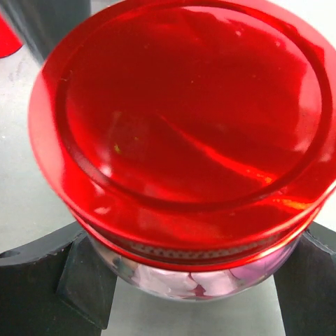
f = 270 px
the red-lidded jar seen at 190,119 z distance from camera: 6 centimetres
